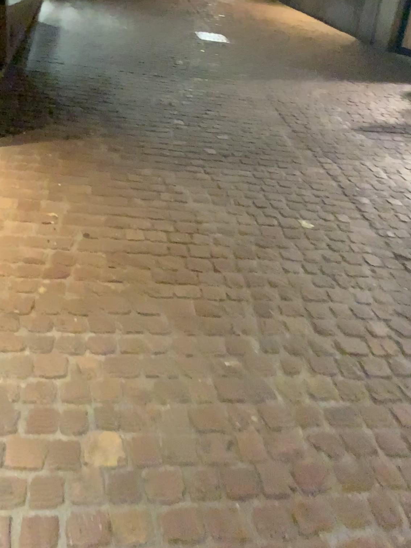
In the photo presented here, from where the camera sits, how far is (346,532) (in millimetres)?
1464

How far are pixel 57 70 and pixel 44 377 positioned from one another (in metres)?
3.84

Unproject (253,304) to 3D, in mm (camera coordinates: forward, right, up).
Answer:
(2295, 191, -120)

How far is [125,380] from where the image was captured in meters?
1.82

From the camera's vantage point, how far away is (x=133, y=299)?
2196 mm

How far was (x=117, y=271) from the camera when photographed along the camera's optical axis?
7.68ft

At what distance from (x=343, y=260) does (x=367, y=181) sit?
1.20 meters

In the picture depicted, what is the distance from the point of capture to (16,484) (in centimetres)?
145

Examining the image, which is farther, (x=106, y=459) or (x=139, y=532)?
(x=106, y=459)

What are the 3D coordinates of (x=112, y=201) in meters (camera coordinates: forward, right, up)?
(2.89, -0.47, 0.37)

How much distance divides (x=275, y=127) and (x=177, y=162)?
1.27 meters

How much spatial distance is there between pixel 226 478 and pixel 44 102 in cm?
330

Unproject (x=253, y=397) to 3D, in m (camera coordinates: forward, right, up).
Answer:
(1.84, 0.15, -0.39)

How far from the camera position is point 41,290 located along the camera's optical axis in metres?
2.15

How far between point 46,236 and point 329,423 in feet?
4.68

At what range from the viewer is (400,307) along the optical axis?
242 centimetres

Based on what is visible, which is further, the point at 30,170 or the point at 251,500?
the point at 30,170

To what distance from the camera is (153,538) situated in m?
1.38

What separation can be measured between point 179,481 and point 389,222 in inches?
84.0

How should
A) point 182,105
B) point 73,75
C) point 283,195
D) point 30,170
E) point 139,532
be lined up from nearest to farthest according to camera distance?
point 139,532
point 30,170
point 283,195
point 182,105
point 73,75

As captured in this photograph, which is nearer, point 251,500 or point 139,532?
point 139,532

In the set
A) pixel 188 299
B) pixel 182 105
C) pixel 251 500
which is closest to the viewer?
pixel 251 500

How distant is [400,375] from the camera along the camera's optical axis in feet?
6.67
